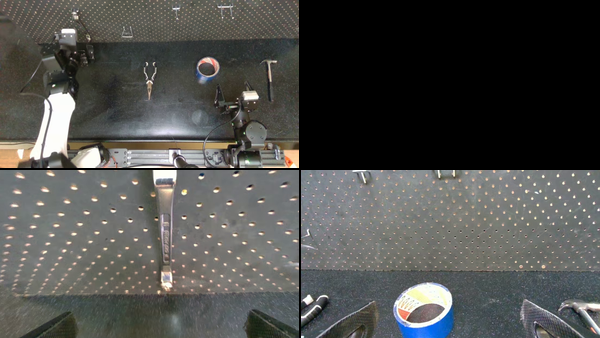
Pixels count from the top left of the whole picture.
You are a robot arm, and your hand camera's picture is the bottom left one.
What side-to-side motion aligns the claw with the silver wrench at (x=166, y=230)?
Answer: 0.1 in to the right
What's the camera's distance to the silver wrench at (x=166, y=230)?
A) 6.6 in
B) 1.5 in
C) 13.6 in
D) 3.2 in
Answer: A
